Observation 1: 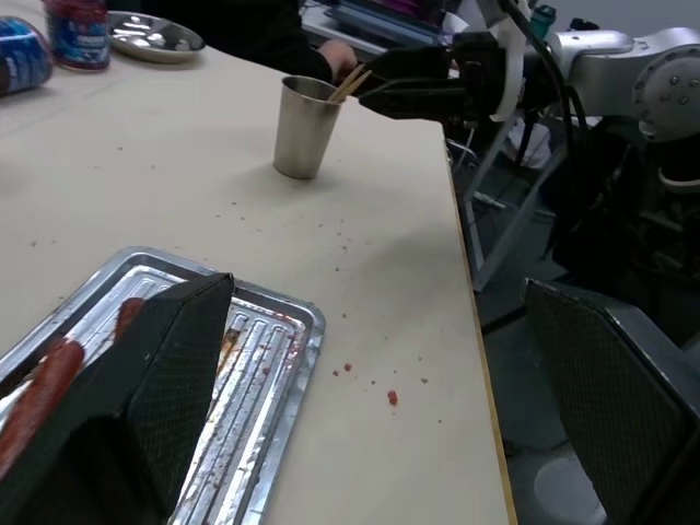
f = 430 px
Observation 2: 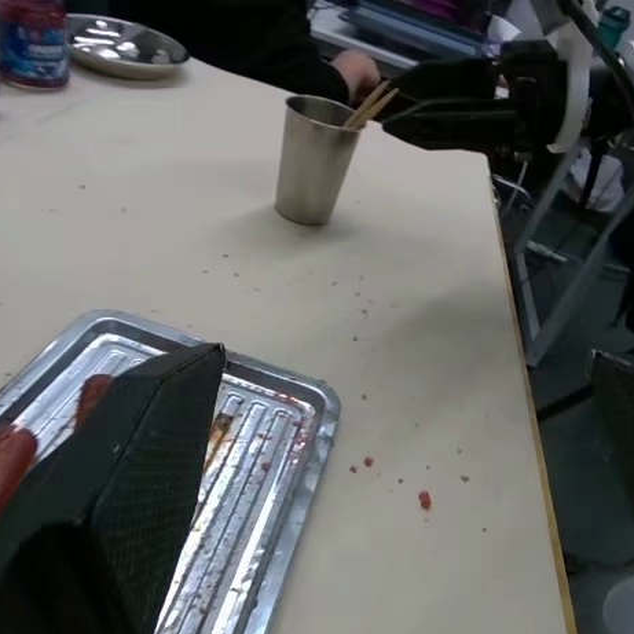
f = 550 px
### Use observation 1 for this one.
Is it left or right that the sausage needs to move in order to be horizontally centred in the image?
right

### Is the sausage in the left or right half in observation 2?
left

